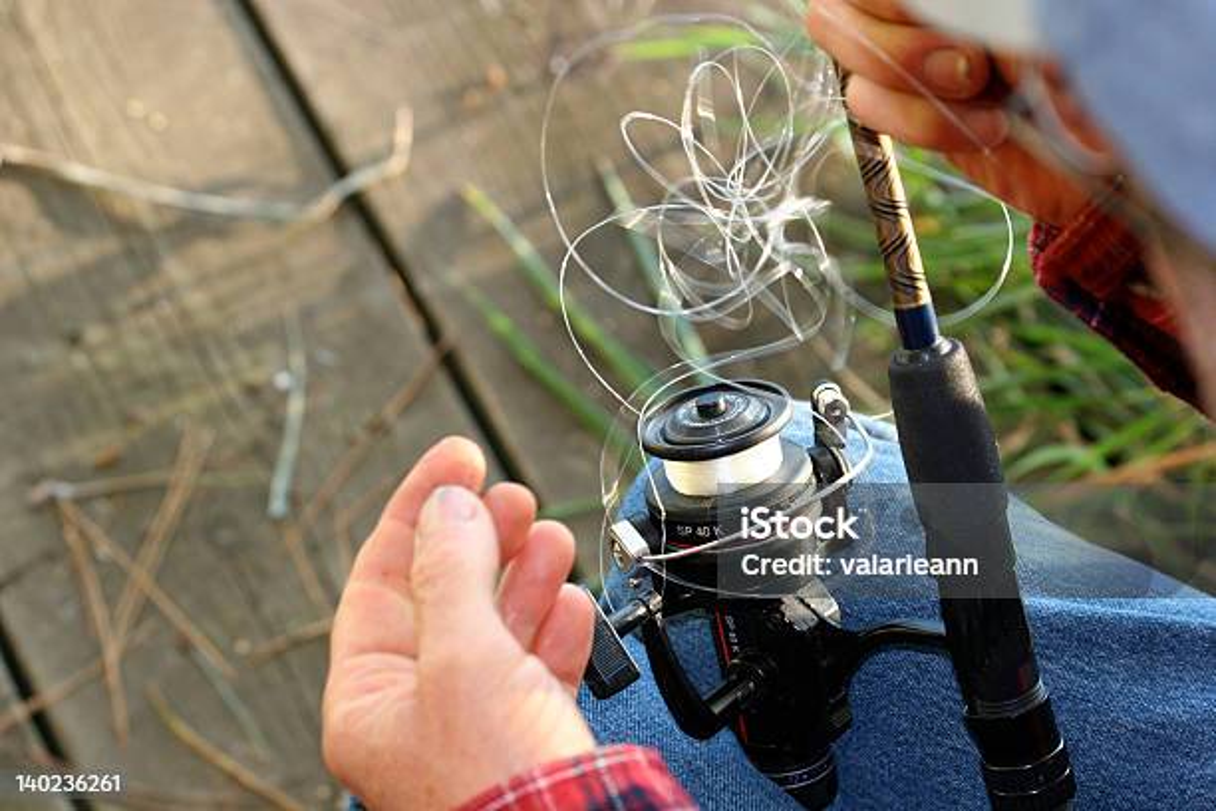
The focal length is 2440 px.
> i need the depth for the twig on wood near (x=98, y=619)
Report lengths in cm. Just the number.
136
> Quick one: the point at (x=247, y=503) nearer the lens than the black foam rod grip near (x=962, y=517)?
No
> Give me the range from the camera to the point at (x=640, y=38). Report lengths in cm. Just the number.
156
